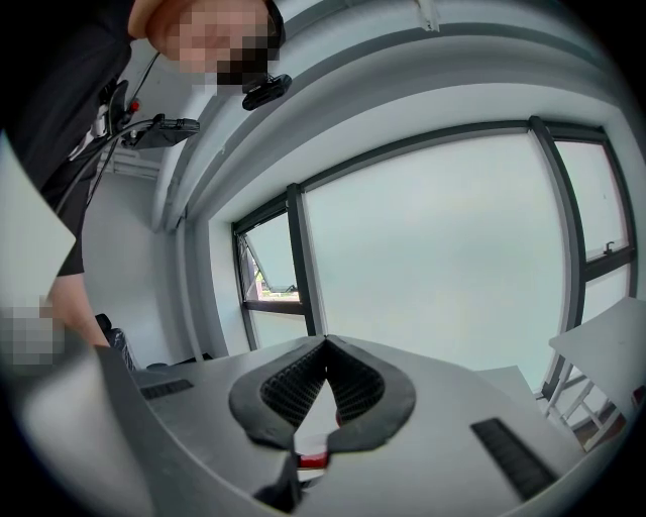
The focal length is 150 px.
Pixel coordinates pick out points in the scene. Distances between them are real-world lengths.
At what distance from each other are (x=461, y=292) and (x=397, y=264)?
14.50 inches

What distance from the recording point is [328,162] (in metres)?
0.796

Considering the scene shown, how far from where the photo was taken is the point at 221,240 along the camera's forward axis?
1.325 metres

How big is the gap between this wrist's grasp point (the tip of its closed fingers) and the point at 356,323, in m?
0.891

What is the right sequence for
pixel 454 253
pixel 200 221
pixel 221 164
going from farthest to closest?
1. pixel 200 221
2. pixel 221 164
3. pixel 454 253

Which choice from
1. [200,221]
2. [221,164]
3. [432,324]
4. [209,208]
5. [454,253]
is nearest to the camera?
[454,253]

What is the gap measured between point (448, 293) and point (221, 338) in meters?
1.876

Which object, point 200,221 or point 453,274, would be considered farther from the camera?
point 200,221

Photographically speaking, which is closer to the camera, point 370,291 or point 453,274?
point 453,274

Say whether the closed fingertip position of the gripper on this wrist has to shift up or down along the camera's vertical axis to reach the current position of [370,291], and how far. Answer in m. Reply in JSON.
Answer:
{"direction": "down", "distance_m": 0.129}

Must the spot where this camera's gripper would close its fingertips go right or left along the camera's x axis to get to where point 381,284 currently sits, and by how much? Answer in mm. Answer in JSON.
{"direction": "right", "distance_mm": 316}

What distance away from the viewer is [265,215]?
1170 mm

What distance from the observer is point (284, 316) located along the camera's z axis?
1.204 meters

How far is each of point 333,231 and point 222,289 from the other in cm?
117.4

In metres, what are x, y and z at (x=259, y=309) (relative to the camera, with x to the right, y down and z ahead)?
(-0.598, 0.452, 1.285)

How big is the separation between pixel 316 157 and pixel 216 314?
156.4 cm

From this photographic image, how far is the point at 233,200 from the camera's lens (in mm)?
1002

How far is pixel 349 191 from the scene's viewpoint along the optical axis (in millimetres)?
878

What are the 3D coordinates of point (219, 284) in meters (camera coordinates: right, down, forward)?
(-1.001, 0.231, 1.259)

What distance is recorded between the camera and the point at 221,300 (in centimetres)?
124.9

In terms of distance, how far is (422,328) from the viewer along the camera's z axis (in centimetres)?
70.7

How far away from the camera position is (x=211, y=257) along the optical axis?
4.013 feet

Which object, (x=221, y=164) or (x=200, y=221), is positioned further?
(x=200, y=221)

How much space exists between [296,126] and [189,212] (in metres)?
1.572

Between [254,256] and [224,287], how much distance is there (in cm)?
43.3

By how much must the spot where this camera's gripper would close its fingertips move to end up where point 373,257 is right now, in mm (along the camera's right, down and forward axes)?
(277, -63, 725)

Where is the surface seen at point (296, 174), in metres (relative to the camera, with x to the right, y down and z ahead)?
(-0.184, -0.533, 0.867)
